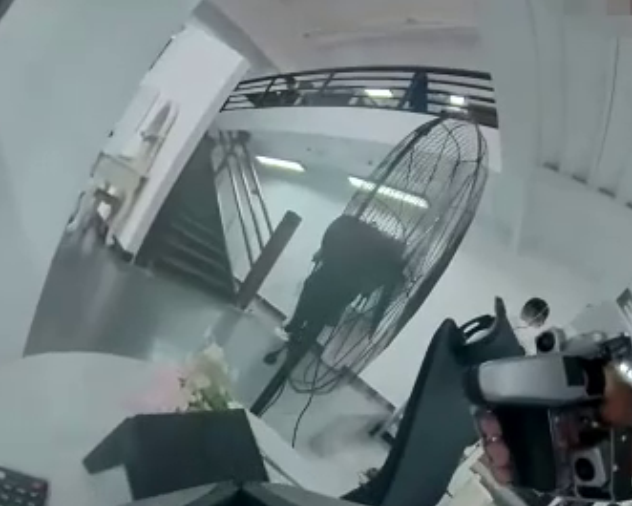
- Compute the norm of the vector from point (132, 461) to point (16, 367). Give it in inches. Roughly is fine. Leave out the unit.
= 8
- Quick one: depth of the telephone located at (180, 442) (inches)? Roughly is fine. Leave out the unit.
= 6
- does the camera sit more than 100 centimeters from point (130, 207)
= Yes
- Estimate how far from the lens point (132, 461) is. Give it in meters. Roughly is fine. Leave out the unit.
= 0.12
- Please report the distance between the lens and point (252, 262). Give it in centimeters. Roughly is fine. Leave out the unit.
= 345
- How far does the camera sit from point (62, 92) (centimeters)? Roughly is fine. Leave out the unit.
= 29
